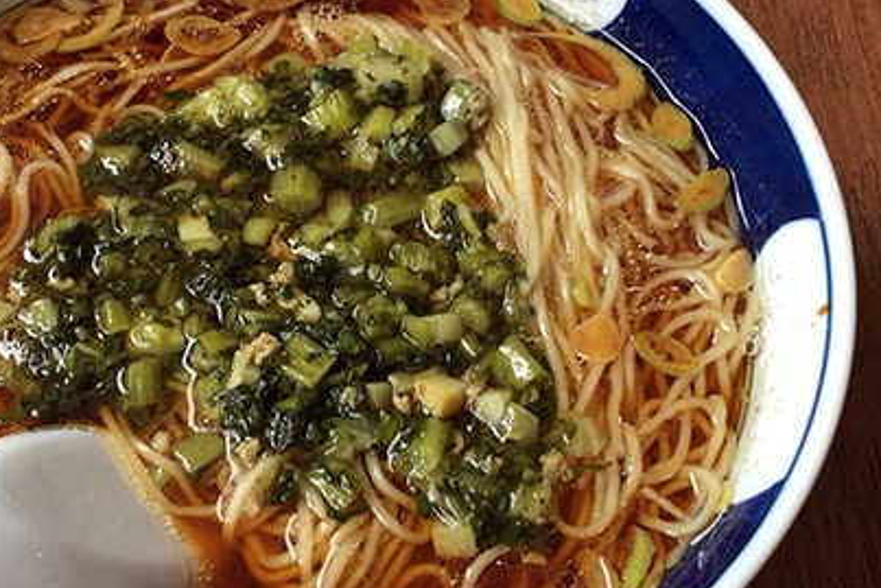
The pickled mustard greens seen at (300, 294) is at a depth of 32 cm.
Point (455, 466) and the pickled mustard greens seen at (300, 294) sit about 4 cm from each other.
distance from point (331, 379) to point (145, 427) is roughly 3 cm
